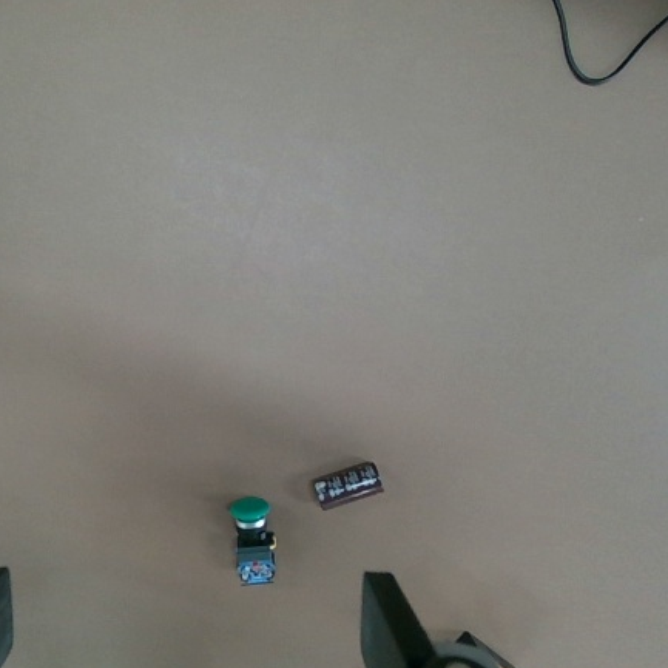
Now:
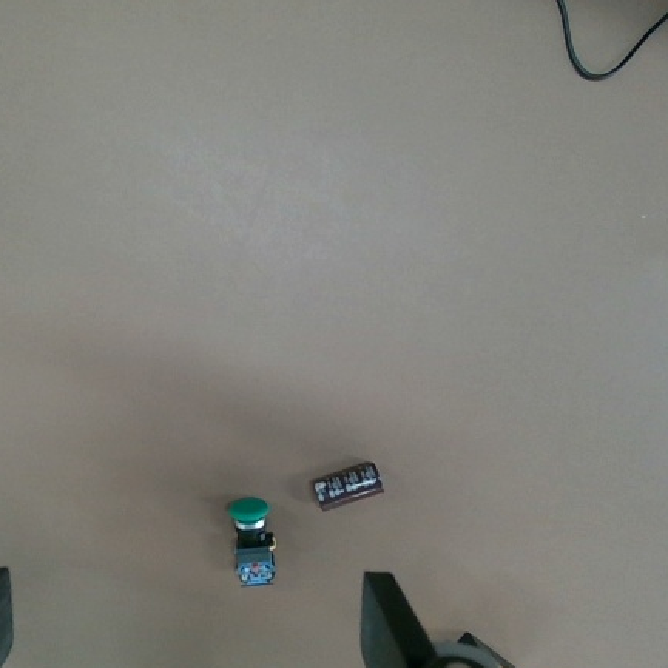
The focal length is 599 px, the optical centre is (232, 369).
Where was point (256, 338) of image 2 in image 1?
[258, 338]
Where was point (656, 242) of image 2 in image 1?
[654, 245]
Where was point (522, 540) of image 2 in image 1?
[521, 540]
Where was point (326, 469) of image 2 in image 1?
[326, 469]
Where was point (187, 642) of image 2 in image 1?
[187, 641]
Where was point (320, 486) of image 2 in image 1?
[320, 486]
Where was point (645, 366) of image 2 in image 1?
[643, 367]
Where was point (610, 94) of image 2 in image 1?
[608, 98]
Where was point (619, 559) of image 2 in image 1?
[617, 559]
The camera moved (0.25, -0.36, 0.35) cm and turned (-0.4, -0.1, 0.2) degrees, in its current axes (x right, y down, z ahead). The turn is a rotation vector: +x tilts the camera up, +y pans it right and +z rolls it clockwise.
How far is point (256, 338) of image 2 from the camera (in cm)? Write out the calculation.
Same point in image 1: (258, 338)
Lens distortion: small
With the camera's turn undone = (258, 338) rotated by (0.4, 0.1, -0.2) degrees = (259, 334)
Disparity in y = 334 - 338 = -4 px, too small to triangulate
Estimated depth: about 56.3 cm
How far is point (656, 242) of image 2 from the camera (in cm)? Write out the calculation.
Same point in image 1: (654, 245)
Lens distortion: small
With the camera's turn undone = (654, 245) rotated by (0.4, 0.1, -0.2) degrees = (656, 239)
Disparity in y = 239 - 242 = -3 px, too small to triangulate
Estimated depth: about 53.6 cm
